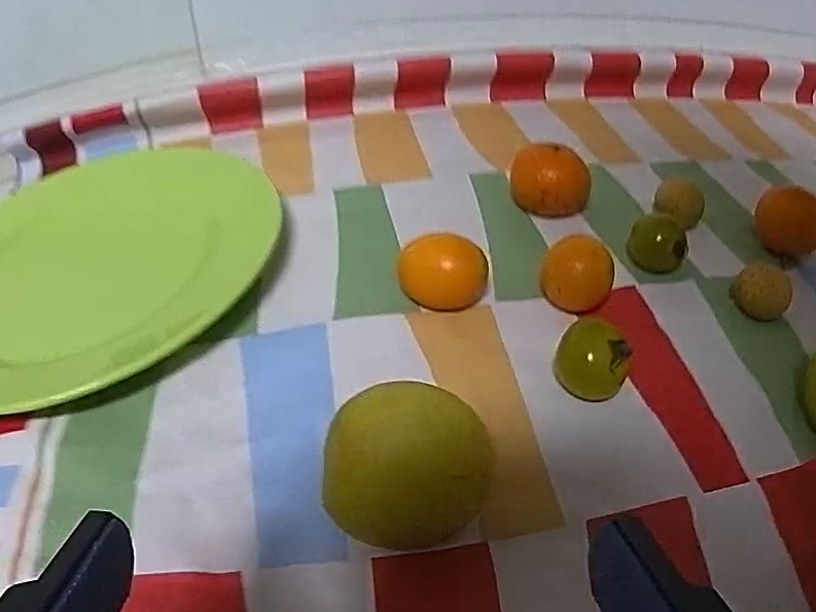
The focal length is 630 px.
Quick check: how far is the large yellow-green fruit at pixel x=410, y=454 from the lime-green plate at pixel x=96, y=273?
21.8 centimetres
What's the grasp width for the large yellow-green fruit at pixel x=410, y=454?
4.7 centimetres
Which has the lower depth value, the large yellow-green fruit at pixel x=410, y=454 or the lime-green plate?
The large yellow-green fruit
